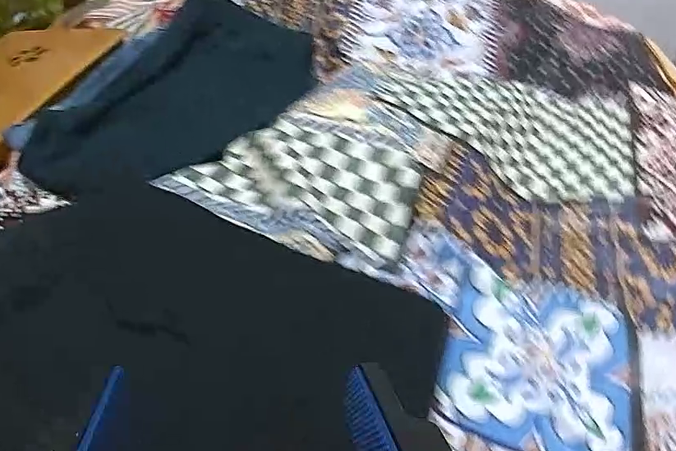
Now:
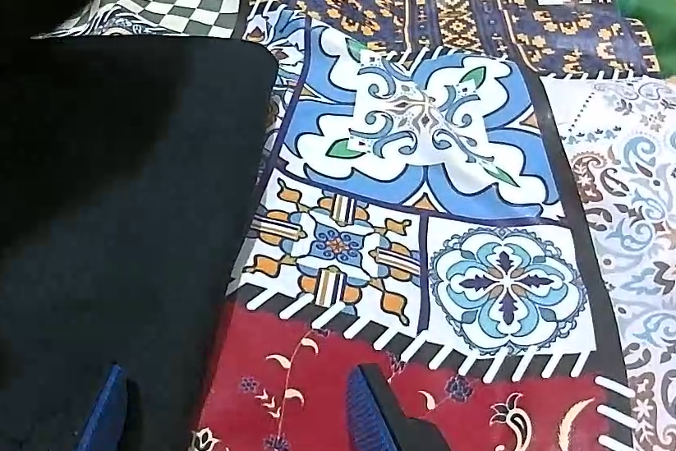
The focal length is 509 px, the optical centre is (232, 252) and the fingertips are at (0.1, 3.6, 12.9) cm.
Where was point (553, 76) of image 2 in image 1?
[647, 330]
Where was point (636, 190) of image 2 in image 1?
out of view
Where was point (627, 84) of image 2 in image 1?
out of view
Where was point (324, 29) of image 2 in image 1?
[476, 262]
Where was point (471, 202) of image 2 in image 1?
[567, 449]
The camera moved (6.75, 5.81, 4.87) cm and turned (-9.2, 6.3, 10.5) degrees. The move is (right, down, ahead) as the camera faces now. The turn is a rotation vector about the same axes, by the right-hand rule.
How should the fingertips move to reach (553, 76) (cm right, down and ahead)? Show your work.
Match in image 1: (647, 330)
Lens distortion: too large to triangulate
Depth ≈ 22.5 cm
Right of the camera ≈ 17.5 cm
Down from the camera ≈ -9.6 cm
From the fingertips = (right, down, depth) - fingertips = (17.5, -9.6, 22.5) - (0.1, 3.6, 12.9) = (17.4, -13.2, 9.6) cm
Between the fingers? no
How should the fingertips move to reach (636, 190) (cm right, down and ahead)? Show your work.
Match in image 1: out of view, so can't triangulate
Depth ≈ 16.3 cm
Right of the camera ≈ 17.0 cm
Down from the camera ≈ -2.6 cm
From the fingertips = (right, down, depth) - fingertips = (17.0, -2.6, 16.3) - (0.1, 3.6, 12.9) = (16.9, -6.2, 3.4) cm
Between the fingers? no
